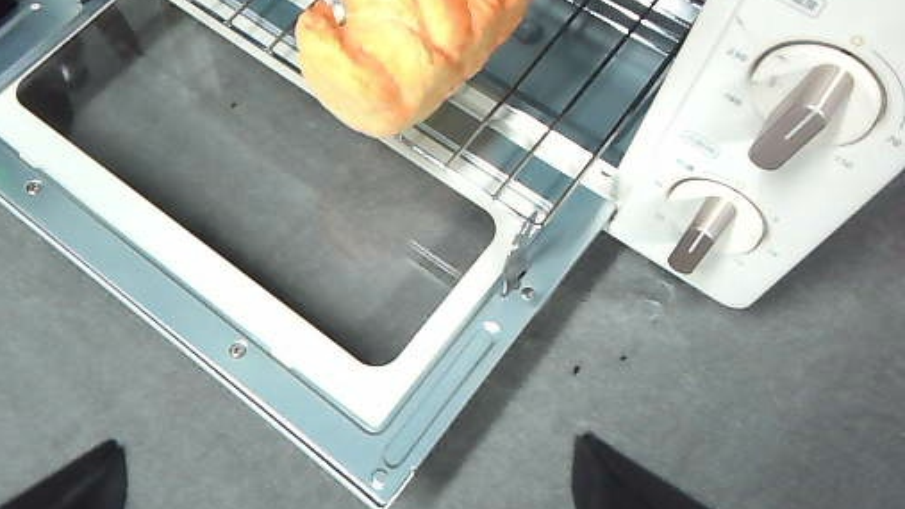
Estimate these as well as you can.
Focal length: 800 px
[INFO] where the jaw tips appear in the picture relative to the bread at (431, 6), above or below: Below.
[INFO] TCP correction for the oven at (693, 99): Right 4 inches; up 1 inch.
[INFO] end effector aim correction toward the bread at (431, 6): Right 1 inch; up 2 inches.
